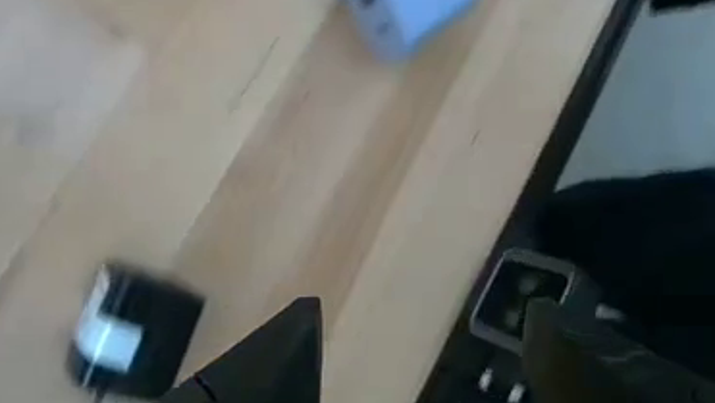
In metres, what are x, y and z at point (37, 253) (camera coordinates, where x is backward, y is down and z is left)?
(-0.199, 0.017, 0.102)

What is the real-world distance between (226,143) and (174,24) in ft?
0.14

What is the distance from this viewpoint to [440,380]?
293mm

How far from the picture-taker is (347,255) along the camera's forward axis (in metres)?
0.26

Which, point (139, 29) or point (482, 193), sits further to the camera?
point (482, 193)

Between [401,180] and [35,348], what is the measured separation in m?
0.15

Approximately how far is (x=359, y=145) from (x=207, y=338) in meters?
0.10

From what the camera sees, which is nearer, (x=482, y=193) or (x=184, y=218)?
(x=184, y=218)

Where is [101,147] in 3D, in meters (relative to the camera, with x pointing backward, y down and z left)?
(-0.205, -0.017, 0.083)

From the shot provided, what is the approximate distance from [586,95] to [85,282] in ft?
0.83

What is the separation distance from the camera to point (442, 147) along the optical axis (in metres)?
0.28

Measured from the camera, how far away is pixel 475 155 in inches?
11.30

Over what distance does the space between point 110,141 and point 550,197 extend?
21.2 centimetres

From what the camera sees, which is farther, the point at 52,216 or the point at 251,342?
the point at 52,216

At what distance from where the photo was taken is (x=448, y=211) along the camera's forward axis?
283mm

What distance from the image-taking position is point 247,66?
0.23 m

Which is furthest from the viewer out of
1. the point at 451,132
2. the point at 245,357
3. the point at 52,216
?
the point at 451,132

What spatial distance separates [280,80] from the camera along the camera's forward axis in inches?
9.22

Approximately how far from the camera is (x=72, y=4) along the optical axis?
0.643ft

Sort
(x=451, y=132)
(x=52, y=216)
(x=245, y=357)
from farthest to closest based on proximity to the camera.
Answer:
(x=451, y=132) > (x=52, y=216) > (x=245, y=357)

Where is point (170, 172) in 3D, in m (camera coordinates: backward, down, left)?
(-0.218, -0.010, 0.065)

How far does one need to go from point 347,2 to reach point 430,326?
0.479 ft

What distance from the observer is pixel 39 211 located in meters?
0.20
